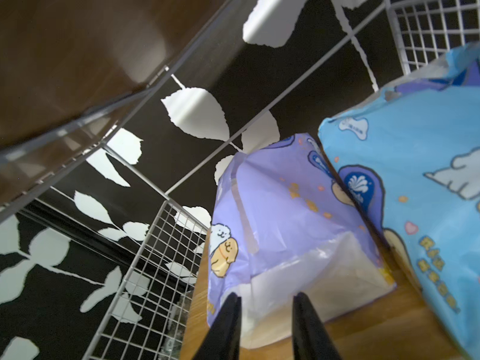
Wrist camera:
In the image, the sideways direction toward the light blue pack near (442, 153) for the gripper is right.
The vertical direction in the image that takes the gripper toward the lilac pack near (292, 241) is up.
direction to move the light blue pack near (442, 153) to reach the lilac pack near (292, 241), left or right: left
For the light blue pack near (442, 153) versus the lilac pack near (292, 241) in the camera frame, the vertical direction is up.
